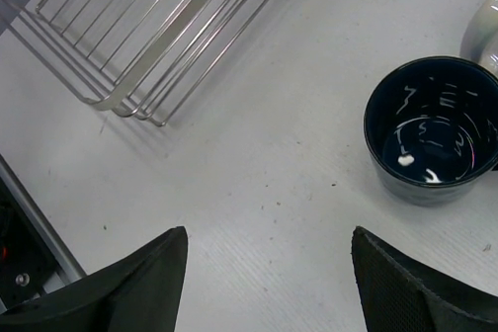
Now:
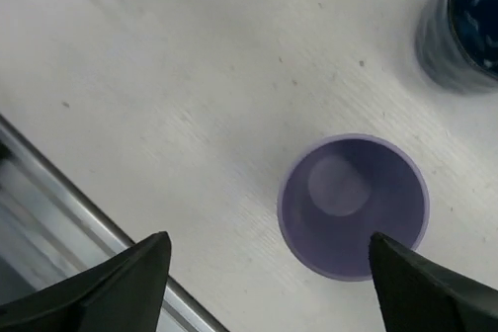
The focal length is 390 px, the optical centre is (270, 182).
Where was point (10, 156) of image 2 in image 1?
[58, 269]
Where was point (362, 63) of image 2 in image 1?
[333, 185]
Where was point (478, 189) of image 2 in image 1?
hidden
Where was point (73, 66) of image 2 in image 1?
[114, 197]
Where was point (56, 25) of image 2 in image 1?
[108, 168]
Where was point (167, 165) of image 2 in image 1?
hidden
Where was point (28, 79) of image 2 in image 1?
[82, 208]
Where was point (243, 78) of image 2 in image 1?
[237, 201]
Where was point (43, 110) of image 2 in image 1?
[88, 231]
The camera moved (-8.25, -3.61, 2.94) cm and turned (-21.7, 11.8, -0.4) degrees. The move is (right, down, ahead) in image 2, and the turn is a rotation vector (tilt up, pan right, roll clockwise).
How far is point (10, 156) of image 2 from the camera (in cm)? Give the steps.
Same point in image 1: (58, 269)
Lens distortion: small
With the camera's turn undone = (58, 269) rotated by (21.7, -11.8, 0.4) degrees = (-58, 119)
Disparity in x = -58 - 10 = -68 px
Pixels from centre = -58 - 270 = -328 px
Depth = (focal length * move right - pixels from centre * move ahead) / disparity = (390 * (-8.25) - (-328) * 2.94) / (-68) = (-3217.5 - (-964.32)) / (-68) = -2253.18 / (-68) = 33.1 cm
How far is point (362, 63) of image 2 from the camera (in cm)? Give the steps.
Same point in image 1: (333, 185)
Lens distortion: small
With the camera's turn undone = (333, 185) rotated by (21.7, -11.8, 0.4) degrees = (253, 31)
Disparity in x = 253 - 362 = -109 px
Pixels from centre = 253 - 270 = -17 px
Depth = (focal length * move right - pixels from centre * move ahead) / disparity = (390 * (-8.25) - (-17) * 2.94) / (-109) = (-3217.5 - (-49.98)) / (-109) = -3167.52 / (-109) = 29.1 cm
